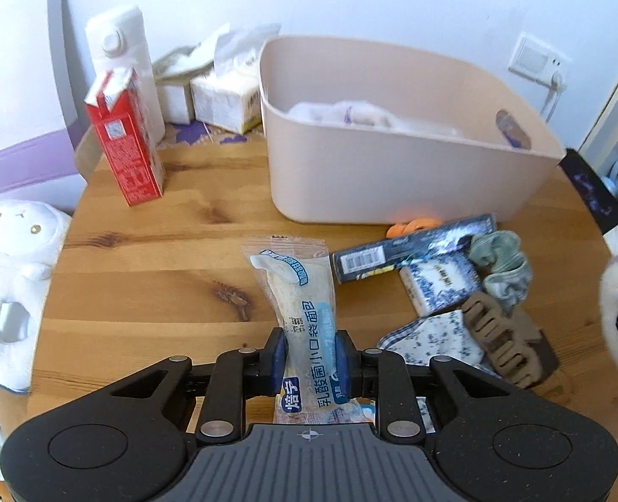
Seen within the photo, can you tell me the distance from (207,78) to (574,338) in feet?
1.646

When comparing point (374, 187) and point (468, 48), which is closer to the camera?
point (374, 187)

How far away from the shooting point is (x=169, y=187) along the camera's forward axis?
0.301 meters

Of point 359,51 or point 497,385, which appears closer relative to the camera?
point 497,385

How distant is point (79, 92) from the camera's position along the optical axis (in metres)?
0.375

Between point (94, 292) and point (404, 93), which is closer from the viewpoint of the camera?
point (94, 292)

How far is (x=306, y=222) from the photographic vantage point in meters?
0.276

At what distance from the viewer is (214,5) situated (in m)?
0.342

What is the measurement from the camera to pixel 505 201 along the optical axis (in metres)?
0.261

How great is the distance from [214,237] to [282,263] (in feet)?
0.528

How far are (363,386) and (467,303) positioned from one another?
0.500 feet

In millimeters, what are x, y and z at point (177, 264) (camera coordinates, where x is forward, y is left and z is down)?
(252, 111, 11)

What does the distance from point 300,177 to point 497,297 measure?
17.6 centimetres

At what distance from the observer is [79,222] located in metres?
0.269

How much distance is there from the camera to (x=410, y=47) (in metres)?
0.305

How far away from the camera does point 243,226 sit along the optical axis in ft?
0.917

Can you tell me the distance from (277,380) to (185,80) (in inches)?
13.98

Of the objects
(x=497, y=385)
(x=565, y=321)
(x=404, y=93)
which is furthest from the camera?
(x=404, y=93)

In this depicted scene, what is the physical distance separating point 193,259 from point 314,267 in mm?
162

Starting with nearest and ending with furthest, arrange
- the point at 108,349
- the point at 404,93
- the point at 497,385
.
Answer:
the point at 497,385 < the point at 108,349 < the point at 404,93

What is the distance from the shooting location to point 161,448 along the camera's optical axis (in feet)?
0.161

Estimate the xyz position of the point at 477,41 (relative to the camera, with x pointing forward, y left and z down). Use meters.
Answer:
(0.408, -0.292, -0.370)

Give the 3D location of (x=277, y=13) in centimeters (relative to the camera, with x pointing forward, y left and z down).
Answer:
(37.0, 4.7, -35.0)
